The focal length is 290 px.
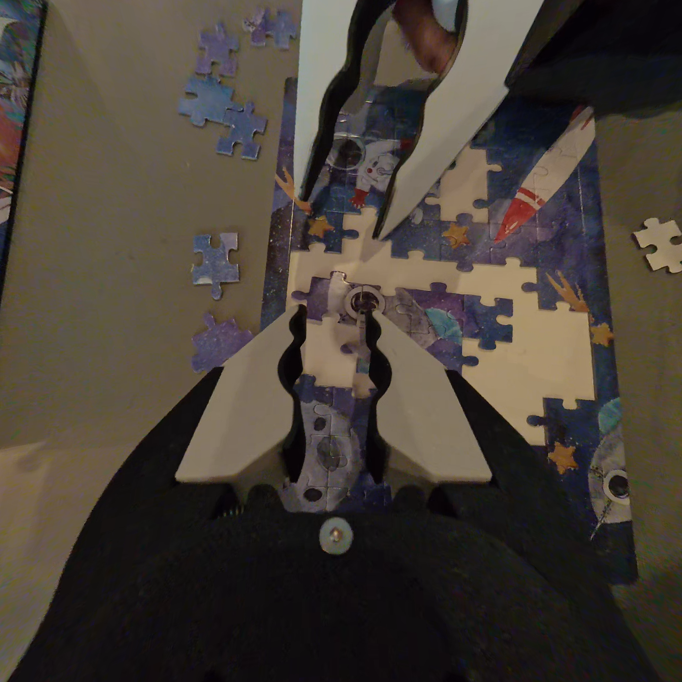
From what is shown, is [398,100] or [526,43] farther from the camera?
[398,100]

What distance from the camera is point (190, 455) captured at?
6.8 centimetres

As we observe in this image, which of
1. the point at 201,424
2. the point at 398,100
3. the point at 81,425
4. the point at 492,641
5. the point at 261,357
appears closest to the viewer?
the point at 492,641

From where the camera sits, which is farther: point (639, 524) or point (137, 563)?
point (639, 524)

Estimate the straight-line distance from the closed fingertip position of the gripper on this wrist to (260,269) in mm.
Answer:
62

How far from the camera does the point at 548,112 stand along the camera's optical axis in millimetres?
200

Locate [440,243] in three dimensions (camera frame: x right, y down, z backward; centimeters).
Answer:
(6.4, -6.2, -18.2)

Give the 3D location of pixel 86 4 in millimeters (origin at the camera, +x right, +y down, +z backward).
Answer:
(-175, -231, -197)

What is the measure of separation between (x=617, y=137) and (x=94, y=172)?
0.349 meters

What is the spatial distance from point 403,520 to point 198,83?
26.8 centimetres

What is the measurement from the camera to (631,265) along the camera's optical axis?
185 mm

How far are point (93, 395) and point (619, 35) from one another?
1.393 ft

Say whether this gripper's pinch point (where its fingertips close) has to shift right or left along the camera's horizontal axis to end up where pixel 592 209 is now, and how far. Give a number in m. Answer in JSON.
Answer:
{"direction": "right", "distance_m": 0.167}

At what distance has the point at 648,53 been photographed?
0.212 meters

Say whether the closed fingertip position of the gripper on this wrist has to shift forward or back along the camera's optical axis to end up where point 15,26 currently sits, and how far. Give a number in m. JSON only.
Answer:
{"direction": "forward", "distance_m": 0.024}

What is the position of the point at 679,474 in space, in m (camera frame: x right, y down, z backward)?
(0.195, 0.077, -0.165)

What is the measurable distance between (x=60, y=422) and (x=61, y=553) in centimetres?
6.6

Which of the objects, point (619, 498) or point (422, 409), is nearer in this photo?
point (422, 409)

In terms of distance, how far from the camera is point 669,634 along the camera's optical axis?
0.152 meters

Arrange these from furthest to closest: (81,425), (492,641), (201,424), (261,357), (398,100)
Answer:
(398,100)
(81,425)
(261,357)
(201,424)
(492,641)

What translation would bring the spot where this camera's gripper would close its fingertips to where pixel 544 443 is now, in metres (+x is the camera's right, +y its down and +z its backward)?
(0.117, 0.074, -0.013)

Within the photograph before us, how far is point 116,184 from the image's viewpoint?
17.8cm

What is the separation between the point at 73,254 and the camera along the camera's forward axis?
0.171 m

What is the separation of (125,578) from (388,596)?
4.3 centimetres

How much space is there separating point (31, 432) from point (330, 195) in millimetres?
216

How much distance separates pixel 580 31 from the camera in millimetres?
204

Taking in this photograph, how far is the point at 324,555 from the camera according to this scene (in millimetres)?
48
